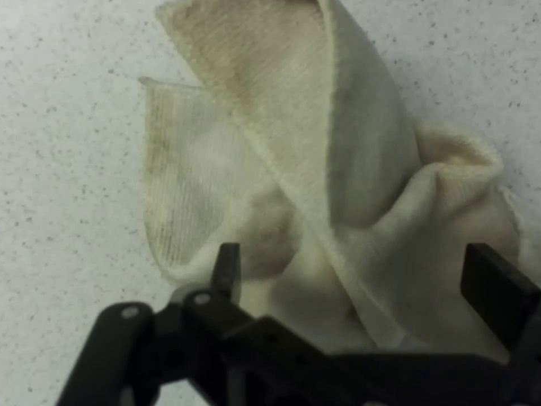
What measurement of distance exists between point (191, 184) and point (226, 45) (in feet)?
0.243

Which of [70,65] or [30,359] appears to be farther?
[30,359]

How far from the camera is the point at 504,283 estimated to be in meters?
0.131

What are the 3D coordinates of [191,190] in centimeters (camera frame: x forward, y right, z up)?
(18.9, -3.6, 0.6)

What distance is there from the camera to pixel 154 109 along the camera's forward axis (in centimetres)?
18.3

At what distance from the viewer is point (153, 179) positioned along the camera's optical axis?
0.191 m

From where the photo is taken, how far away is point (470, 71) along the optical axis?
0.183 m

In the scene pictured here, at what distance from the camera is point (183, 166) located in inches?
7.43

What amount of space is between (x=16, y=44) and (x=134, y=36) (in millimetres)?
55

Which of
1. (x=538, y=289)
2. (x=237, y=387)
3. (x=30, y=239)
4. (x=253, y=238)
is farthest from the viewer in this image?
(x=30, y=239)

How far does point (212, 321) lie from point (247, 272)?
0.072 metres

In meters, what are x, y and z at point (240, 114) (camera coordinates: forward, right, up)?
(0.139, -0.010, 0.030)

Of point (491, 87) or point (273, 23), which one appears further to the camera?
point (491, 87)

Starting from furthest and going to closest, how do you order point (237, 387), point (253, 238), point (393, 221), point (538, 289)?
point (253, 238), point (393, 221), point (538, 289), point (237, 387)

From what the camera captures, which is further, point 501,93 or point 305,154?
point 501,93

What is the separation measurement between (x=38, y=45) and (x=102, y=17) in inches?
1.30

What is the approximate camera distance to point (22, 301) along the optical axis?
0.213 m

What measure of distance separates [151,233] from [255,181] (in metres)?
0.057

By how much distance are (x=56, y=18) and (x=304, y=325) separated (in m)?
0.171

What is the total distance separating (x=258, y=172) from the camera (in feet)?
0.589

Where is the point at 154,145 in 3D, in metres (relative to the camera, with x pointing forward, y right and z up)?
(0.188, -0.053, 0.026)

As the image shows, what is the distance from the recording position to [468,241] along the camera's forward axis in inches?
6.40

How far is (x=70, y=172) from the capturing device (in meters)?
0.199
